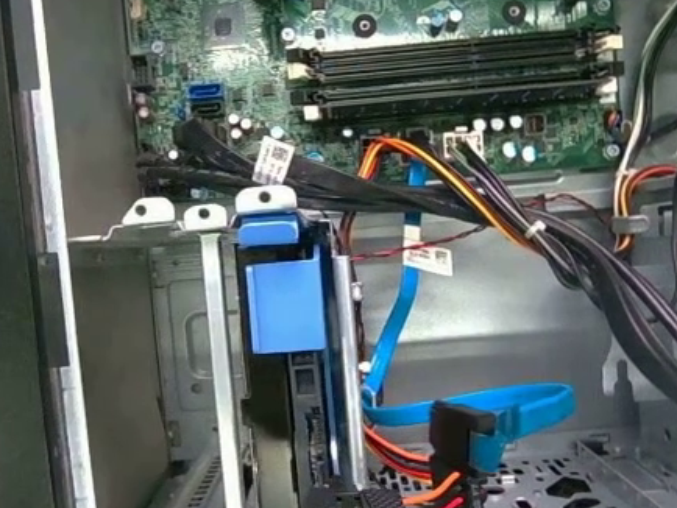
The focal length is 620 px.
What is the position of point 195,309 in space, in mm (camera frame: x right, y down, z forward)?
(-77, 30, 331)

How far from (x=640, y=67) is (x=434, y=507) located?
0.826ft

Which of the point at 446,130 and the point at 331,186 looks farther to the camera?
the point at 446,130

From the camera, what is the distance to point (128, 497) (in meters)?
0.24

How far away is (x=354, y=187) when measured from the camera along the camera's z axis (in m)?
0.25

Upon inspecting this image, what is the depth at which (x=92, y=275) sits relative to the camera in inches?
9.42

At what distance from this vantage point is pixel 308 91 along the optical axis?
12.34 inches

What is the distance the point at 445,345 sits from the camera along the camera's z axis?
33.9cm

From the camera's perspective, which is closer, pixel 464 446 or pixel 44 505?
pixel 44 505

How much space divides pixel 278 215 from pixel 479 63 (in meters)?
0.18

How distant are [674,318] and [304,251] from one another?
0.486 ft

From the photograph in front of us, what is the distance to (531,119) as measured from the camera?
0.31 meters

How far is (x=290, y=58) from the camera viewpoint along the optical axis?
0.978ft

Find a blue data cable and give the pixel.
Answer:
(532,405)

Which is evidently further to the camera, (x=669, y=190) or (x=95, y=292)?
(x=669, y=190)

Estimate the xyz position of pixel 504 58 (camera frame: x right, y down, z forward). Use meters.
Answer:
(0.082, -0.097, 0.314)

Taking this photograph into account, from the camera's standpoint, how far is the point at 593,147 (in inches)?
12.62

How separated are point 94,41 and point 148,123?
0.06 metres
